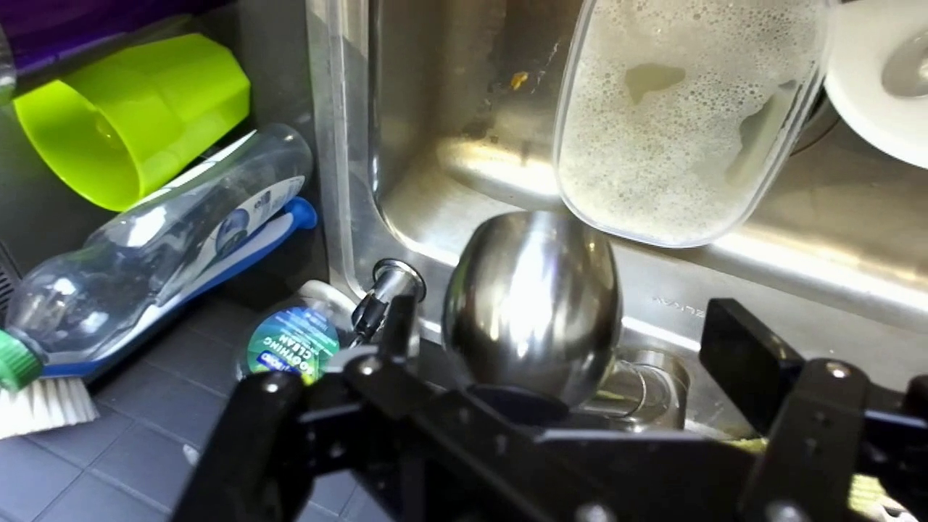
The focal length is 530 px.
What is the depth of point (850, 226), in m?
0.399
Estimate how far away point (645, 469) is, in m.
0.088
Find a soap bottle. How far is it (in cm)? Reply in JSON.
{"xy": [294, 339], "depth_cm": 45.1}
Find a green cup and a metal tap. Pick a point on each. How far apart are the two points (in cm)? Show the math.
Green cup: at (170, 108), depth ≈ 32.1 cm
Metal tap: at (646, 388), depth ≈ 35.0 cm
Gap in the image plane ≈ 34.5 cm
Depth gap = 35.0 - 32.1 = 2.9 cm
Straight-line distance = sqrt(gap in the image plane^2 + depth gap^2) = sqrt(34.5^2 + 2.9^2) = 34.6 cm
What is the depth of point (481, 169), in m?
0.468
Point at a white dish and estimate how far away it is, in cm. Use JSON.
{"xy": [855, 88], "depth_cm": 32.8}
